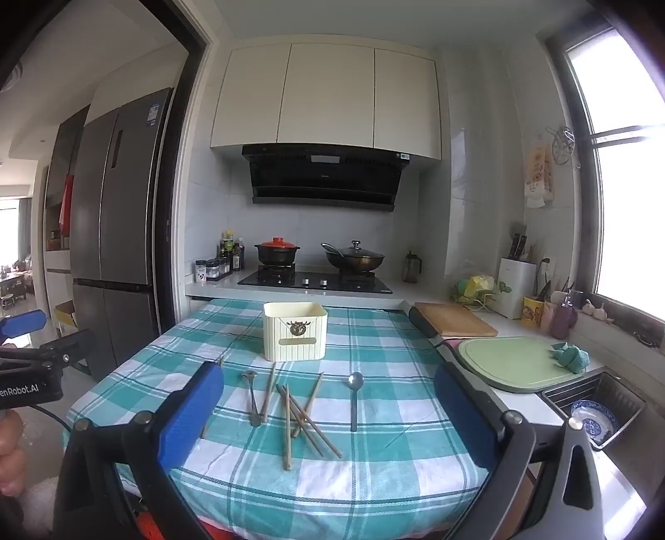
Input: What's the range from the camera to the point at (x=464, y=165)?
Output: 106.3 centimetres
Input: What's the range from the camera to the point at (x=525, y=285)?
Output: 84.3 centimetres
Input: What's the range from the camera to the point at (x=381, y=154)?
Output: 118.1 centimetres
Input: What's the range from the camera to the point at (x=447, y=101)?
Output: 99.4 centimetres
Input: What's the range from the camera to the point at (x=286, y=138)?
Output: 114.8 centimetres
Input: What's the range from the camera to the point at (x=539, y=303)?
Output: 76.2 centimetres
